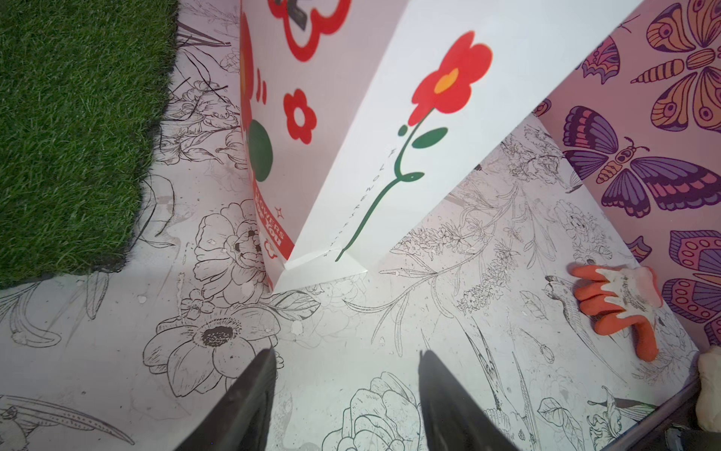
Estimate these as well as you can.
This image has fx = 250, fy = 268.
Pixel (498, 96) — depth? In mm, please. 113 millimeters from the camera.
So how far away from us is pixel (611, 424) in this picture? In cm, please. Somewhere near 31.3 centimeters.
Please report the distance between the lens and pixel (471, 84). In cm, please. Close to 10.1 centimeters.
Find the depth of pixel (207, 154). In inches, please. Maybe 11.3 inches.
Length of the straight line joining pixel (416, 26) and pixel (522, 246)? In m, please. Straight line: 0.442 meters.
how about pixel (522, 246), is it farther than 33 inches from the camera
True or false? false
